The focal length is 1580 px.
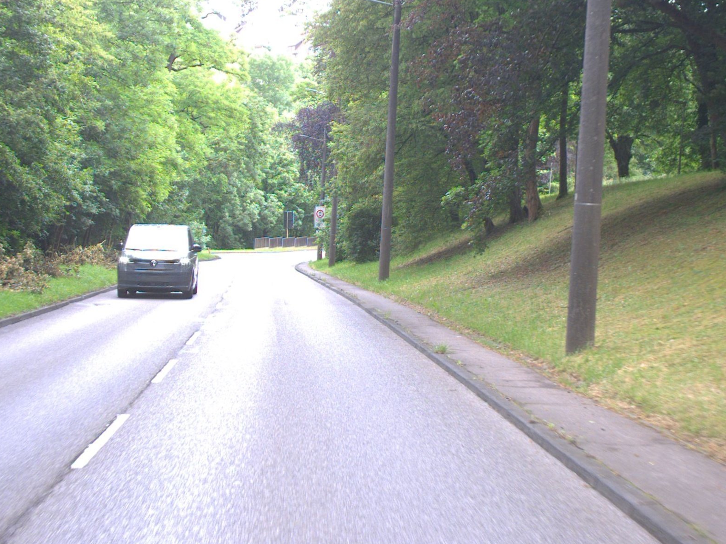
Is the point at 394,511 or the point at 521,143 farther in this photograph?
the point at 521,143

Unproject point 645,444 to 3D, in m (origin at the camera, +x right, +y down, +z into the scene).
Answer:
(2.06, 1.25, 11.56)

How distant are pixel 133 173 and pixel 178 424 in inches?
2056

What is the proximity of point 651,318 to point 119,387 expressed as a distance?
8.23 m

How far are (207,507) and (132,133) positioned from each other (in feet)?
173

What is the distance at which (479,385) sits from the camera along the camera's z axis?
16.8m

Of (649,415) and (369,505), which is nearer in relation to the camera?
(369,505)

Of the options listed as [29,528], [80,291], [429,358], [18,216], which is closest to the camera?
[29,528]

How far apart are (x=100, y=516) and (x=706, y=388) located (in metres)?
7.04

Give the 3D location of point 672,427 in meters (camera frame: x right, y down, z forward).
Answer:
(2.50, 1.25, 12.85)

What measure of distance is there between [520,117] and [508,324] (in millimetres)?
16786

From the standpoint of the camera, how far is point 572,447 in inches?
448

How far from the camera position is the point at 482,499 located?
371 inches

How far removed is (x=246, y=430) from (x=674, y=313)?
387 inches

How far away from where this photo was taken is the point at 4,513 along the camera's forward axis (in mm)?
8650

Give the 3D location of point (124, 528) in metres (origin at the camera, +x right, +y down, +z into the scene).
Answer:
(-1.25, 1.34, 8.28)

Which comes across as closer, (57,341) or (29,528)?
(29,528)

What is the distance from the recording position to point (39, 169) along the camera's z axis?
40.1 metres

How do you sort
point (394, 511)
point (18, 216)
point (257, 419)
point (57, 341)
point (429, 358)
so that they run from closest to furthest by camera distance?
point (394, 511), point (257, 419), point (429, 358), point (57, 341), point (18, 216)

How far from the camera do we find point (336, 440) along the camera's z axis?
1208 cm

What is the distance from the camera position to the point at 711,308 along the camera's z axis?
20.3m

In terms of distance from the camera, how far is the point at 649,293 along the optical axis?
24.4 m

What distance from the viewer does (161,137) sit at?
6133cm
